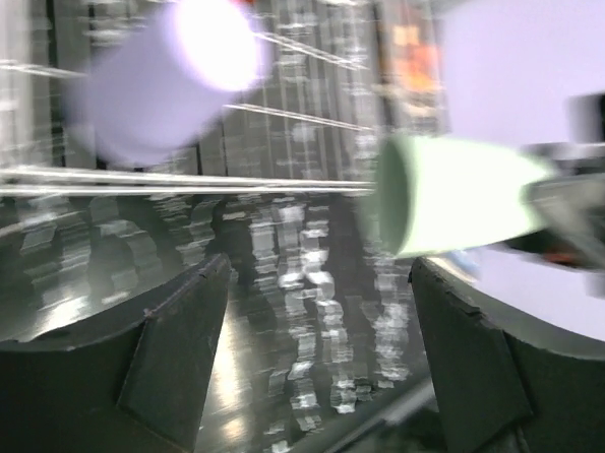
### A puck slides from the lilac cup at pixel (163, 77) horizontally toward the left border of the image. Will it go over the image's central vertical line?
A) yes
B) no
B

### If the lilac cup at pixel (163, 77) were in the middle of the frame, which direction, right or left, would the camera turn to put the pale green cup at pixel (447, 194) there instead?
A) left
B) right
B

